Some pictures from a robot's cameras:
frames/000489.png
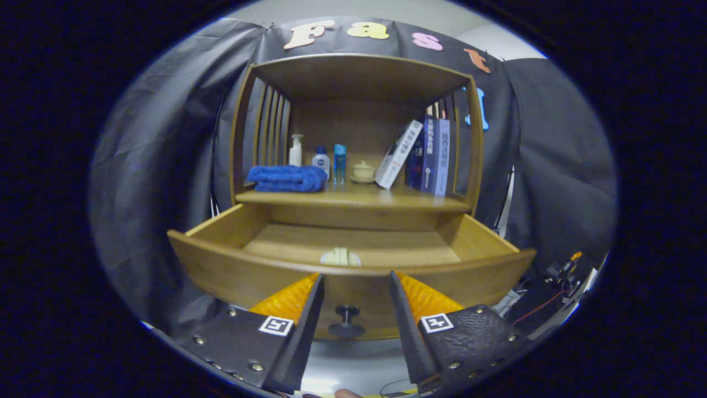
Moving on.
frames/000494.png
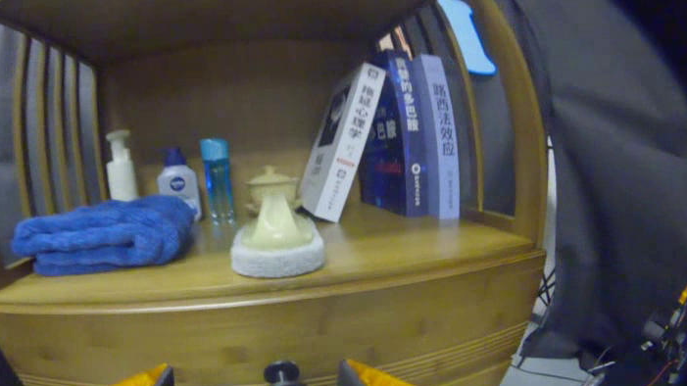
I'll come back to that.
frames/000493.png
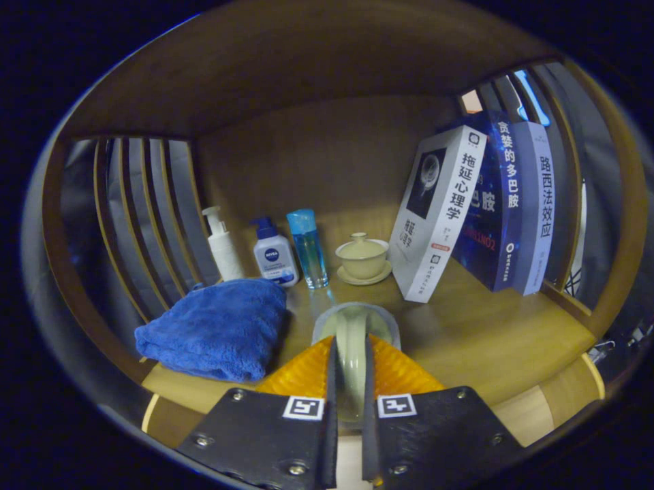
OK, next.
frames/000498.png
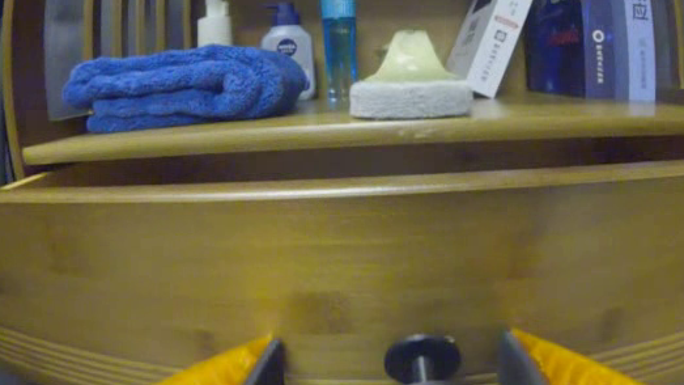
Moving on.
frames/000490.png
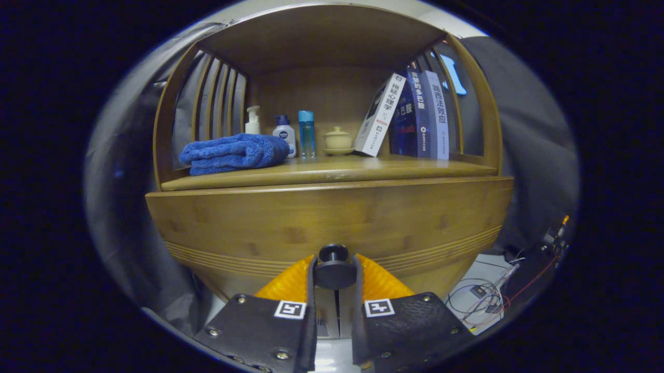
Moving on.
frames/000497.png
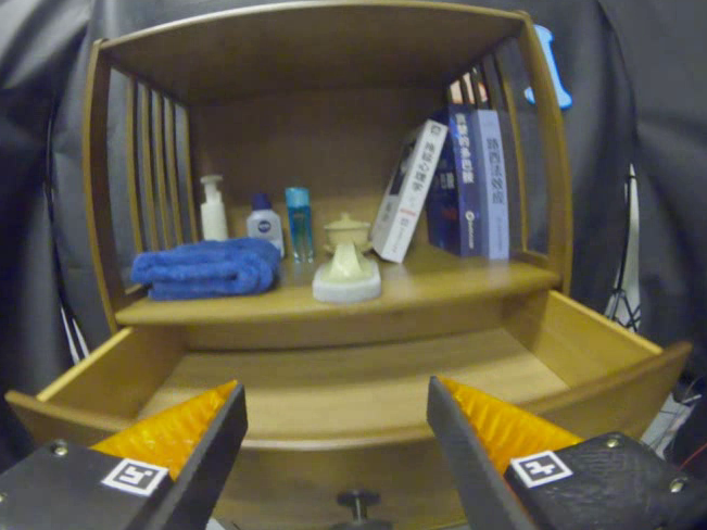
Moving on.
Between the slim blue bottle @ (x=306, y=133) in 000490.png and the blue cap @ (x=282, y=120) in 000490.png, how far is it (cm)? Somewhere around 8.6 centimetres.
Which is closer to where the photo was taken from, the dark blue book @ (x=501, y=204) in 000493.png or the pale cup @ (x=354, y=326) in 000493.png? It looks like the pale cup is nearer.
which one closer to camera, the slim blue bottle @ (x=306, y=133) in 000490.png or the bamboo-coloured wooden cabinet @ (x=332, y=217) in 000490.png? The bamboo-coloured wooden cabinet, I think.
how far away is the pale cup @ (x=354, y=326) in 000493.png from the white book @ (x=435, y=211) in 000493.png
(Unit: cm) 17.6 centimetres or so.
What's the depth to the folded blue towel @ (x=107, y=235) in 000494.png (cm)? 21.9 centimetres, roughly.
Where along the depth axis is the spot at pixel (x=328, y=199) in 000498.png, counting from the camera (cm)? Around 13.4 centimetres.
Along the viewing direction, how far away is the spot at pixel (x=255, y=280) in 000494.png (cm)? 21.3 centimetres.
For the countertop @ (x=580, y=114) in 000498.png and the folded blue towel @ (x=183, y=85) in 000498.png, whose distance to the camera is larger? The folded blue towel is farther.
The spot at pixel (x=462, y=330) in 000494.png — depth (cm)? The camera is 25.1 centimetres from the spot at pixel (x=462, y=330) in 000494.png.
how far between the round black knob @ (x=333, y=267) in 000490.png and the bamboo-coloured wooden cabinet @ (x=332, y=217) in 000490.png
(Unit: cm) It's about 5.8 centimetres.
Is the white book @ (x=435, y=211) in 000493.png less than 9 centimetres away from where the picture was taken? No.
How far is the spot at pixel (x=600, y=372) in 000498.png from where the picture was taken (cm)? Its depth is about 10.0 centimetres.
